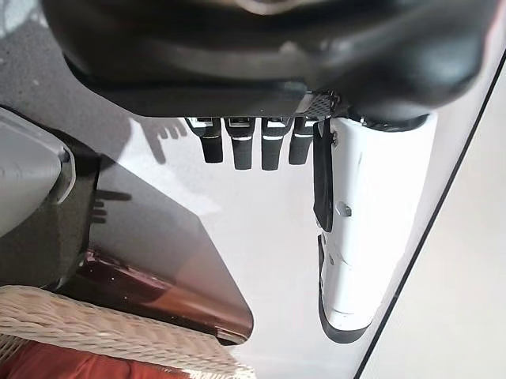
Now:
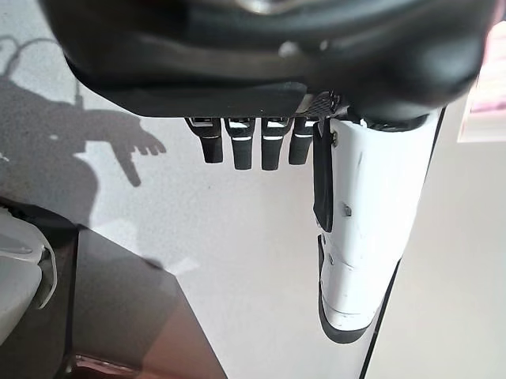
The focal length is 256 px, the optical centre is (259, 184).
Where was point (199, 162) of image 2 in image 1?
hidden
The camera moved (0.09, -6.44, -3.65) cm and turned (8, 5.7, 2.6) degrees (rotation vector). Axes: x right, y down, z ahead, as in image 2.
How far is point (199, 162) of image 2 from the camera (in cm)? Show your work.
Match in image 1: hidden, so can't triangulate
Depth ≈ 73.5 cm
